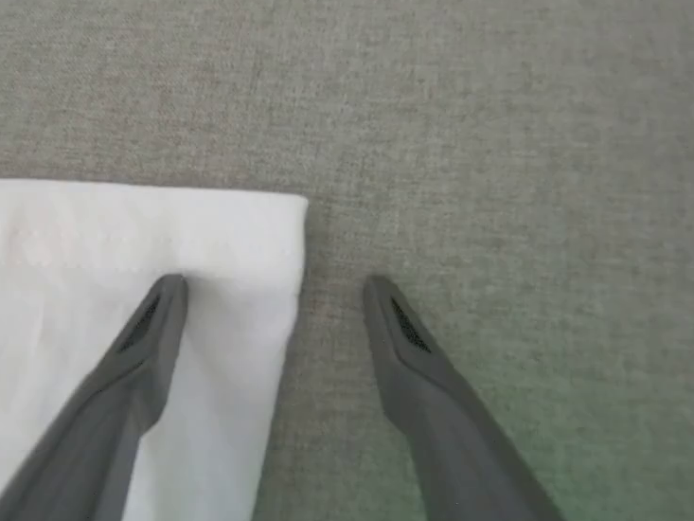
Is point (x=15, y=40) located more distant from the camera compared to point (x=249, y=490)? -> Yep.
Please tell me the depth of point (x=563, y=359) as seen from the camera. I need it in centimetres. Reply in plain English. -> The depth is 10.2 cm.
Would you say point (x=623, y=131) lies more than 6 cm from where the camera is? -> Yep.
How far apart, point to point, are point (x=623, y=131) and point (x=316, y=187) (centimetres)? Reply in plain English. -> I'd say 7.1 cm.
How far is point (x=316, y=187) from me, looking through this camera (centimetres)? Reply in plain English. -> 10.7 cm or so.
What's the z-distance of point (x=22, y=374) from the camera (centimetres)? Reply in plain English. -> Close to 9.2 cm.
Range to point (x=170, y=102) (centimetres)? Reply in plain English. -> About 11.3 cm.
Estimate, in the real 3D scene, the distance from point (x=563, y=359) to point (x=249, y=490). I need it in centimetres. Reply in plain English. -> It's about 6.8 cm.
